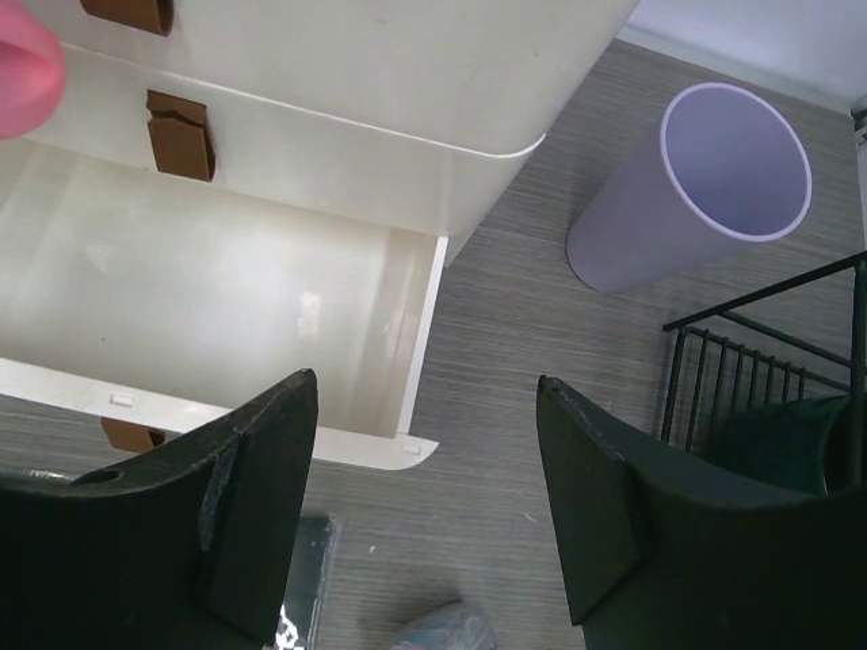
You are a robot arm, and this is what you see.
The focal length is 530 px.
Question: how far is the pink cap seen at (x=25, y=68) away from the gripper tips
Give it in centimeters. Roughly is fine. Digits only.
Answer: 13

